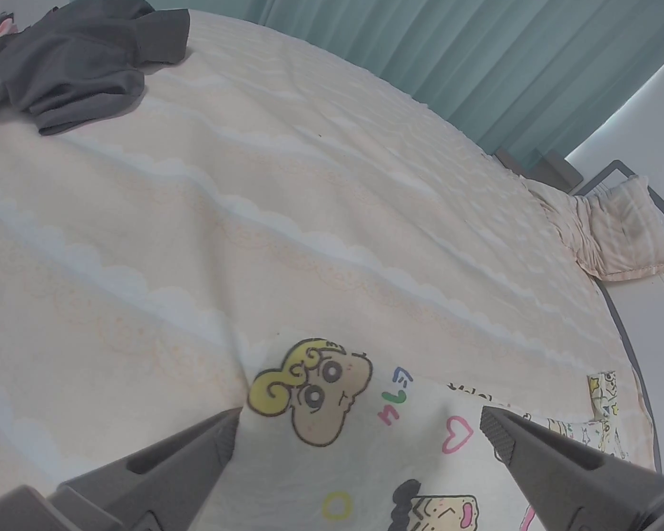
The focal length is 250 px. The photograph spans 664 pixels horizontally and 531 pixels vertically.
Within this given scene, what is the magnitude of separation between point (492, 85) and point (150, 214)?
142.7 cm

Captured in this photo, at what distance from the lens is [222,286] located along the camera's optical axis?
0.110m

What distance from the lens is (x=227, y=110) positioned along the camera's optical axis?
0.207 m

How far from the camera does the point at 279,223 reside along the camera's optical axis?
147 millimetres

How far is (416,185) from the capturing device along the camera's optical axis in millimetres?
264

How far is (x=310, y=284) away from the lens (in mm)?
129

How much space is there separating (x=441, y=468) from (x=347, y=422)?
0.058 metres

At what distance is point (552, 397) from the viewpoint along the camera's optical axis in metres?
0.154

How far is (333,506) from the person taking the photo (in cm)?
6.5

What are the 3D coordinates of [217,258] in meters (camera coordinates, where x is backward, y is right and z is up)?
(-0.118, -0.056, 0.004)

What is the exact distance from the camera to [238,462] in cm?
6.5

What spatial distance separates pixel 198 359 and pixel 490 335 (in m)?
0.197

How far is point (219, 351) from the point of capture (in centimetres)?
9.2

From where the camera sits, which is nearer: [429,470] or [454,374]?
[429,470]

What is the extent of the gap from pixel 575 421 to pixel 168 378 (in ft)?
1.109

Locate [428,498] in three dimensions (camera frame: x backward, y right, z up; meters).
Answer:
(-0.077, 0.042, -0.107)

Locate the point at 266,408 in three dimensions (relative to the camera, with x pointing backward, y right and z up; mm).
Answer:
(-78, -25, -50)

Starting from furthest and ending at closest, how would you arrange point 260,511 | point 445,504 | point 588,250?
point 588,250 > point 445,504 > point 260,511

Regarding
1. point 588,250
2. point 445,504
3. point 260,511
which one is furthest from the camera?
point 588,250

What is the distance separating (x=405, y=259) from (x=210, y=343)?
0.134m

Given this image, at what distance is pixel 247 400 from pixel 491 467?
0.138 m

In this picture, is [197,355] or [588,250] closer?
[197,355]

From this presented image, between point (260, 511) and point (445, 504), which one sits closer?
point (260, 511)
